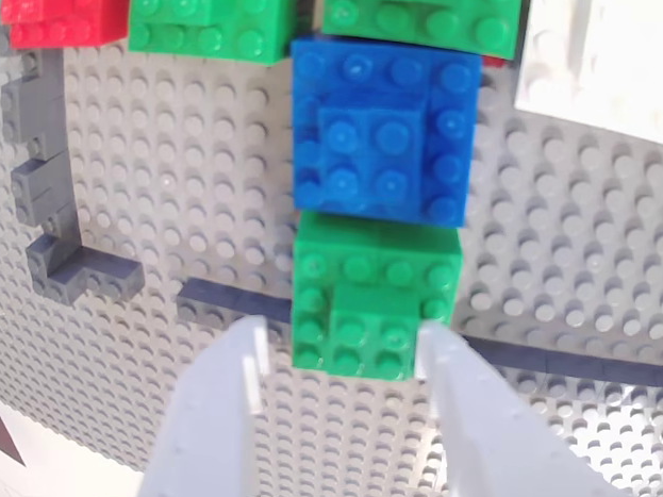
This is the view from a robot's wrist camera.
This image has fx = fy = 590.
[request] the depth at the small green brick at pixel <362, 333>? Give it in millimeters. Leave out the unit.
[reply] 108
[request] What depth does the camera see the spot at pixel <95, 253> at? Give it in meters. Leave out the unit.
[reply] 0.164
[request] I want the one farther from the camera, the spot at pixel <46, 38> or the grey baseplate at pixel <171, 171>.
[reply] grey baseplate at pixel <171, 171>
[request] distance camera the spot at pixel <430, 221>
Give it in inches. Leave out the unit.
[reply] 4.1
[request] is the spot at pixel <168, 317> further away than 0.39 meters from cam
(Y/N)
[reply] N.
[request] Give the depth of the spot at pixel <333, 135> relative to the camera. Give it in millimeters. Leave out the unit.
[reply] 88
